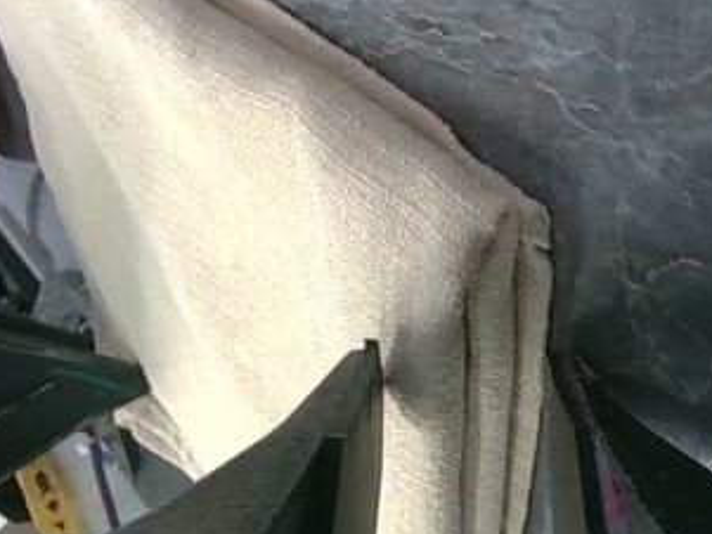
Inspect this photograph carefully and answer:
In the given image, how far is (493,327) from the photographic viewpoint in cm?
14.6

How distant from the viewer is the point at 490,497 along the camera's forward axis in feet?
0.551

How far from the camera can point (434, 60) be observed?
14.2cm

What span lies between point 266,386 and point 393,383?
8.9 centimetres

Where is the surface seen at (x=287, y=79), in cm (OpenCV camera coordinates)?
(-1.2, -3.3, 16.5)

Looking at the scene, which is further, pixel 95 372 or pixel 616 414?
pixel 95 372

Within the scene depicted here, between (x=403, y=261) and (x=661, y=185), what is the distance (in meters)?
0.051

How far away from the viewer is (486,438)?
6.31 inches

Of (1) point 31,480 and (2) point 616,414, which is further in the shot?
(1) point 31,480

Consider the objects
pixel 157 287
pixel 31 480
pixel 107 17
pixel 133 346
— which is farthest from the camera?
pixel 31 480

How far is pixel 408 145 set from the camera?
0.146 m

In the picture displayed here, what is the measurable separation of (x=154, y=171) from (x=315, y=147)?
9.5 cm

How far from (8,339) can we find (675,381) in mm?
302

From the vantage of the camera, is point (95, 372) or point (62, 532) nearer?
point (95, 372)

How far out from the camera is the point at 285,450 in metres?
0.106

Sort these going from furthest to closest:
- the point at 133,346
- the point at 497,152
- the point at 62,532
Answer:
the point at 62,532 > the point at 133,346 > the point at 497,152

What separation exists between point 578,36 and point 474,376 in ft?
0.205

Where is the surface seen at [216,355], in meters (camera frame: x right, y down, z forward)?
(-0.039, 0.025, 0.274)

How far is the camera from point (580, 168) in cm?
12.5

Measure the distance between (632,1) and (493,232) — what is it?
43 mm

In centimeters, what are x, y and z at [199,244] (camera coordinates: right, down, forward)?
(-3.9, -0.6, 24.4)

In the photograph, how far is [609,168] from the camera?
0.394 ft

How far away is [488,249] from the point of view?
5.47 inches
